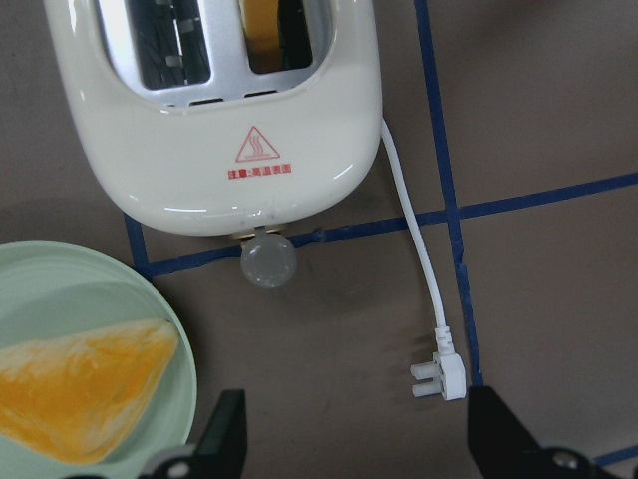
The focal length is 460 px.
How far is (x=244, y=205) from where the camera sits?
7.34 inches

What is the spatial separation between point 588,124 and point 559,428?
256 millimetres

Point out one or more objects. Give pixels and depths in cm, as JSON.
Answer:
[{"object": "white plug", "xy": [439, 374], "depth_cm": 35.4}]

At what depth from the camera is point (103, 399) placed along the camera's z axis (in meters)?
0.29

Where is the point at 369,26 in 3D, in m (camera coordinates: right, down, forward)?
(0.019, -0.087, 0.191)

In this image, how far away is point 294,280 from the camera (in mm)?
349

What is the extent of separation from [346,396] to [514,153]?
23.5cm

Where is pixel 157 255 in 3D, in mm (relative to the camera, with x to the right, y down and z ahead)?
(-121, 14, 334)

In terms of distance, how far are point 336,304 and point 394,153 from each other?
0.12 m

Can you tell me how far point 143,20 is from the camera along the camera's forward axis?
19.2cm

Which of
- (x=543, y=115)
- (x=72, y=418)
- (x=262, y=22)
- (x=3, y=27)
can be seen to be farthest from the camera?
(x=543, y=115)

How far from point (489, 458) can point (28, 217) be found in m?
0.33

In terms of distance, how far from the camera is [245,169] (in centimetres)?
18.4

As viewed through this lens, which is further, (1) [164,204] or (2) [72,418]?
(2) [72,418]

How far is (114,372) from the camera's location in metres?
0.29

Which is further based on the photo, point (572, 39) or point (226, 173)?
point (572, 39)

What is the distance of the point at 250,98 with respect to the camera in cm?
18.5

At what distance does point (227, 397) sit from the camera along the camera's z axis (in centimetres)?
14.4
